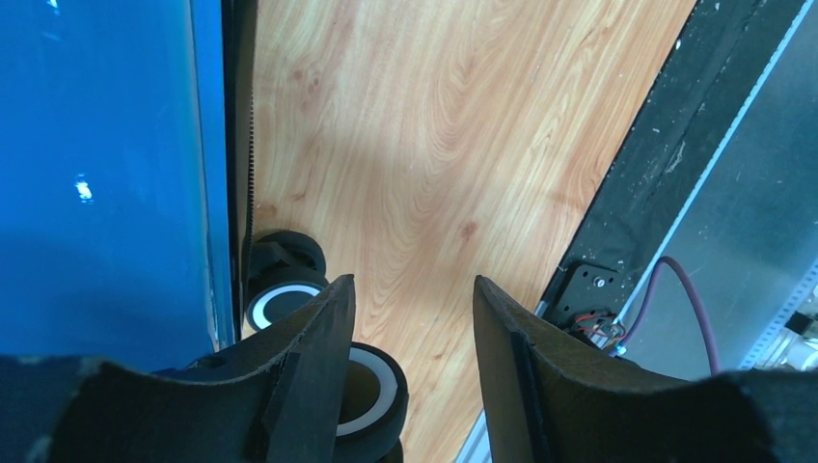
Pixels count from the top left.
the wheel located at <285, 288> distance along gripper axis - 5.1 cm
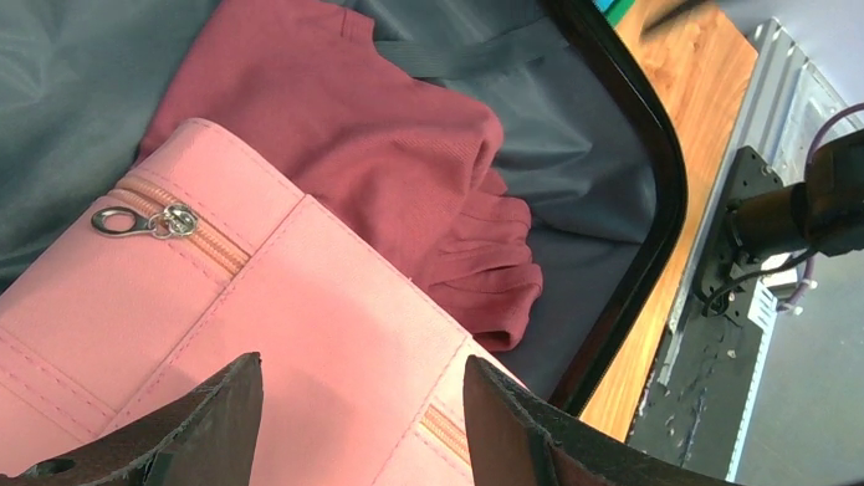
the pink pouch located at <204, 270> distance along gripper axis - 4.3 cm
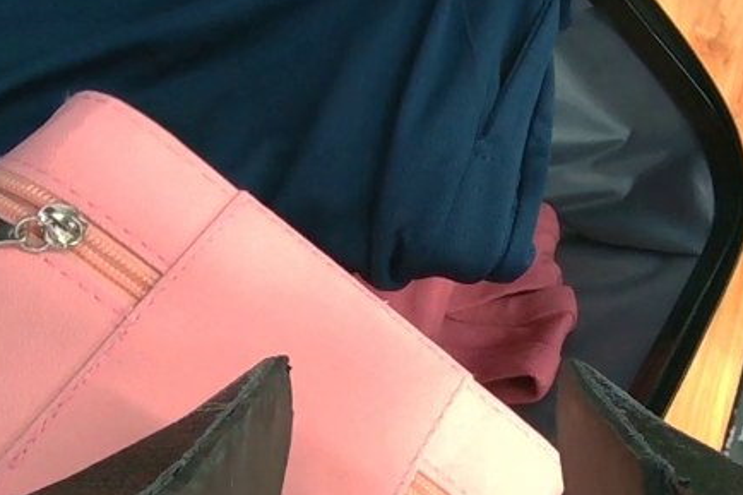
the pink bag located at <100, 281> distance along gripper axis - 3.5 cm
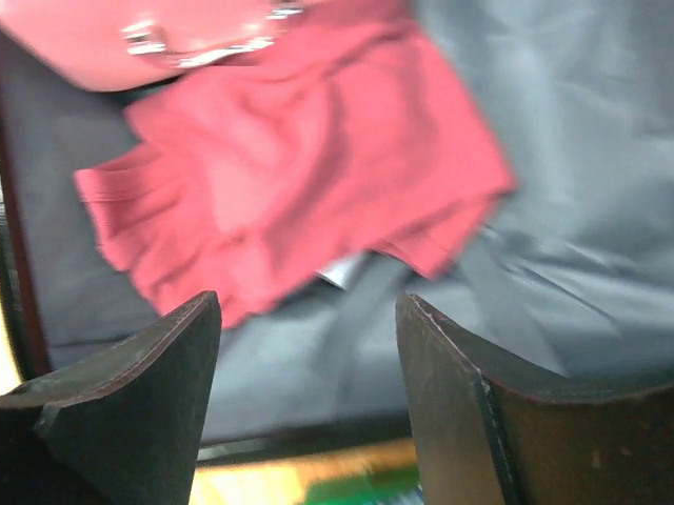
the red garment located at <317, 157> distance along gripper axis - 12.8 cm
